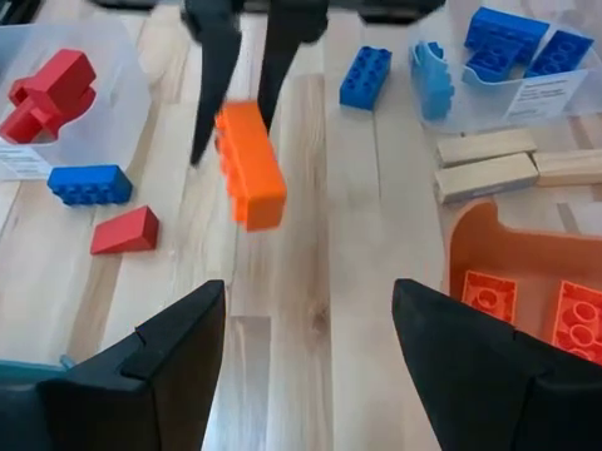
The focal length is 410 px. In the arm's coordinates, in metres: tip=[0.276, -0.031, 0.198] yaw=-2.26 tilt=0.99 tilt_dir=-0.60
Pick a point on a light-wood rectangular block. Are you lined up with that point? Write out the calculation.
Light-wood rectangular block: at (600, 164)
Spot straight below the gripper: (328, 431)
Error right in the image ~ 0.225 m
Error up in the image ~ 0.178 m
Image right, in the arm's axes = (cos(yaw), sin(yaw)) = (cos(-2.26), sin(-2.26)) = (-0.636, -0.772)
Image up, in the arm's axes = (-sin(yaw), cos(yaw)) = (0.772, -0.636)
Move = error right * image right + error up * image up = 0.225 * (-0.636, -0.772) + 0.178 * (0.772, -0.636) = (-0.006, -0.287) m
New position = tip + move = (0.276, -0.031) + (-0.006, -0.287) = (0.270, -0.318) m
Length of the move = sqrt((-0.006)**2 + (-0.287)**2) = 0.287 m
Lined up (within 0.02 m)? 0.287 >= 0.02, so no
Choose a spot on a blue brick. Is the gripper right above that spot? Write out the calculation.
Blue brick: at (360, 87)
Spot straight below the gripper: (328, 431)
Error right in the image ~ 0.054 m
Error up in the image ~ 0.287 m
Image right, in the arm's axes = (cos(yaw), sin(yaw)) = (cos(-2.26), sin(-2.26)) = (-0.636, -0.772)
Image up, in the arm's axes = (-sin(yaw), cos(yaw)) = (0.772, -0.636)
Move = error right * image right + error up * image up = 0.054 * (-0.636, -0.772) + 0.287 * (0.772, -0.636) = (0.187, -0.224) m
New position = tip + move = (0.276, -0.031) + (0.187, -0.224) = (0.463, -0.255) m
Length of the move = sqrt(0.187**2 + (-0.224)**2) = 0.292 m
Lined up (within 0.02 m)? 0.292 >= 0.02, so no
